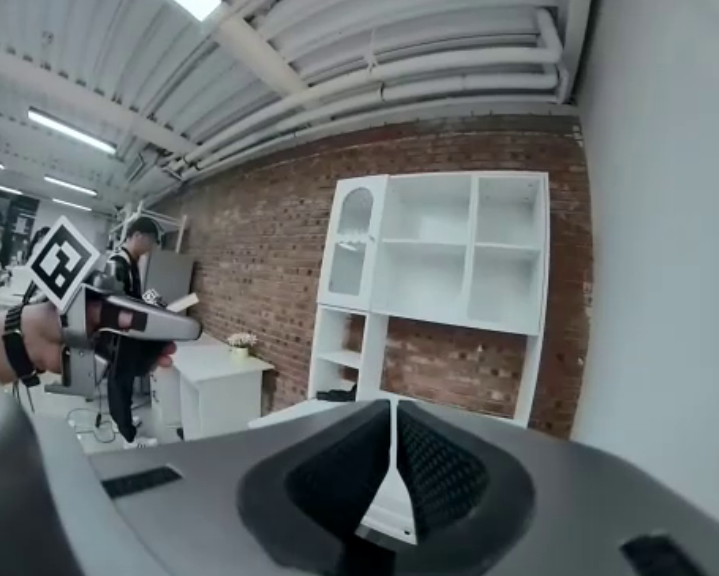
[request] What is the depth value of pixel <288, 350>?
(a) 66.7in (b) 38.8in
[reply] a
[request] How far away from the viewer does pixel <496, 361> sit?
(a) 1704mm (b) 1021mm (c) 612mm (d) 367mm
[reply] b
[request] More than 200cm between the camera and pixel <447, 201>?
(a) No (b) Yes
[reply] a
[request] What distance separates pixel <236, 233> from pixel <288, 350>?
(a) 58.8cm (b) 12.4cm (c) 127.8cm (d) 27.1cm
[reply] c
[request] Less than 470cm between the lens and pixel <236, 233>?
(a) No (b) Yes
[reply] b
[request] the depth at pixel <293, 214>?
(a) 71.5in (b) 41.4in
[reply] a
